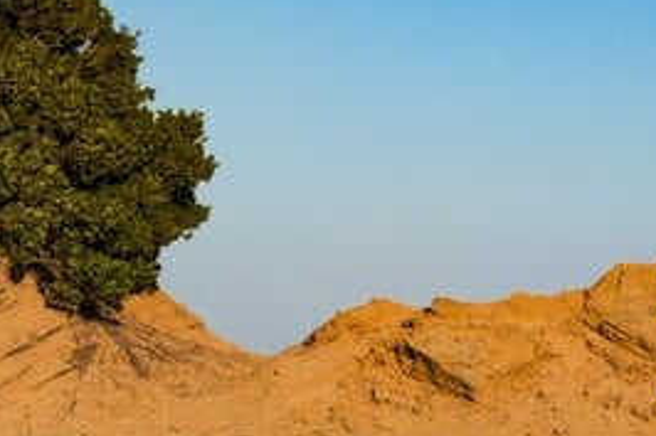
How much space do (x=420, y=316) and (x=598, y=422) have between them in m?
2.36

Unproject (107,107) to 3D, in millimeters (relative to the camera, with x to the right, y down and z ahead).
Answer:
(-2709, -1365, 16570)

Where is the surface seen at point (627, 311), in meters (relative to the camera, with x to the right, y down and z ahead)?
(3.18, 1.00, 14.85)

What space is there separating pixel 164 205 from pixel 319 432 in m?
4.26

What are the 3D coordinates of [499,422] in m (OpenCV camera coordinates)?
(1.71, 2.06, 13.82)

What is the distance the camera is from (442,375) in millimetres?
14152

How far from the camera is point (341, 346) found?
49.4 feet

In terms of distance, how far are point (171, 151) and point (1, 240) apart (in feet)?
9.04

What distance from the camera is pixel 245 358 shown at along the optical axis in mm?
16479

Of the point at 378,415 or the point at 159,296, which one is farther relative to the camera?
the point at 159,296

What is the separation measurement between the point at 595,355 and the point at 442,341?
65.0 inches

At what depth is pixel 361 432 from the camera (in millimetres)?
13790

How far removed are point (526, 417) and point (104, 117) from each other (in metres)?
6.24

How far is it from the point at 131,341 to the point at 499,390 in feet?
14.3

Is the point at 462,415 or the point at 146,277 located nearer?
the point at 462,415

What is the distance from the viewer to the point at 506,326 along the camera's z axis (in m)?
14.7

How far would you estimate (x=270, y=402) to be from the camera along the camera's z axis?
47.1ft

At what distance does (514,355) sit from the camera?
47.0 feet

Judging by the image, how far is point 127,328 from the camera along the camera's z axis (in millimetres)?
15969

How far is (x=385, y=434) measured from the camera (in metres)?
13.7
